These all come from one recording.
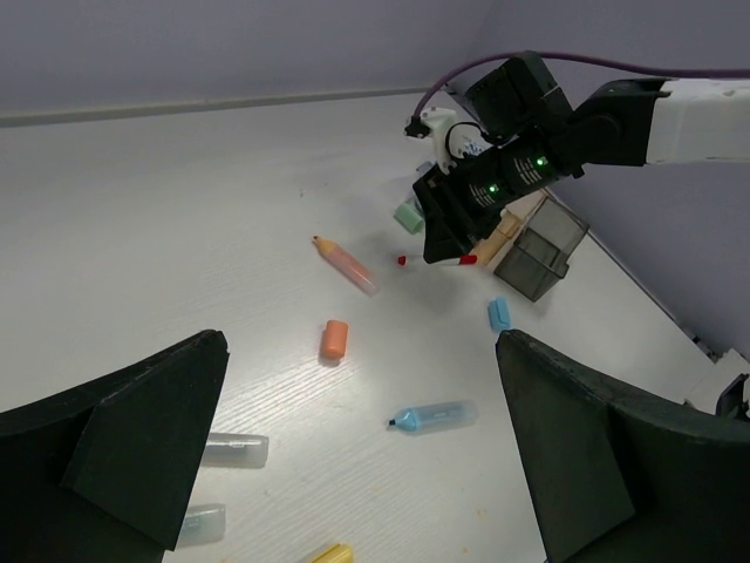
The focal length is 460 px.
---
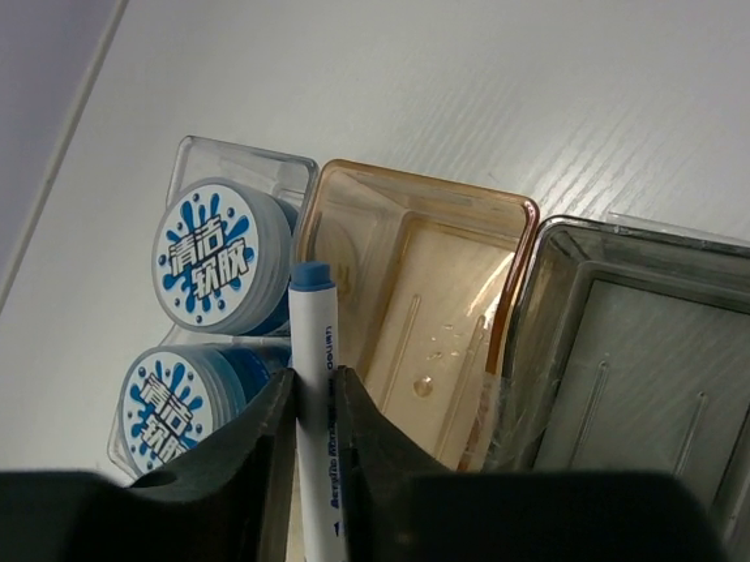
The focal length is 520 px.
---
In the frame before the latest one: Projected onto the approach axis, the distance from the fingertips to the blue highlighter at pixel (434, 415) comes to 114 mm.
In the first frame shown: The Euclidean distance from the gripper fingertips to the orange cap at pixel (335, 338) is 333 mm.
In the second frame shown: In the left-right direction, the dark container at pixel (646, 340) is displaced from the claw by 119 mm to the right.
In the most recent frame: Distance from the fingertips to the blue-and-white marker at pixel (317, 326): 19 mm.
